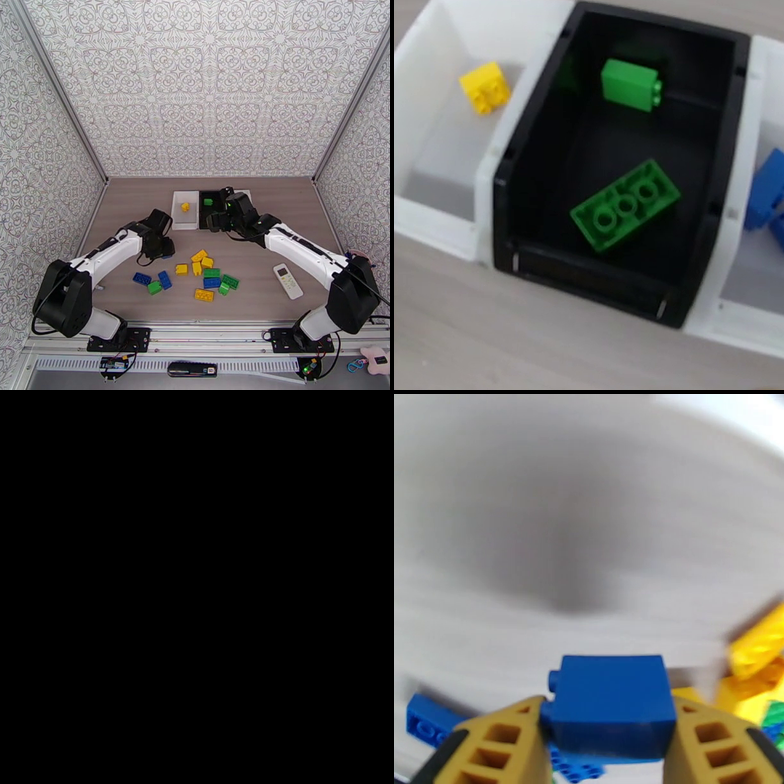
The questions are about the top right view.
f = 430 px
1. Width of the yellow brick located at (484, 88) please. (in centimetres) A rough figure will do.
3 cm.
2. What is the Euclidean distance between the black bin located at (523, 150) and the yellow brick located at (484, 88) (centimetres)? A rough figure will do.
11 cm.
3. Could you estimate how far the yellow brick located at (484, 88) is from the camera (centimetres)? A rough figure will do.
31 cm.
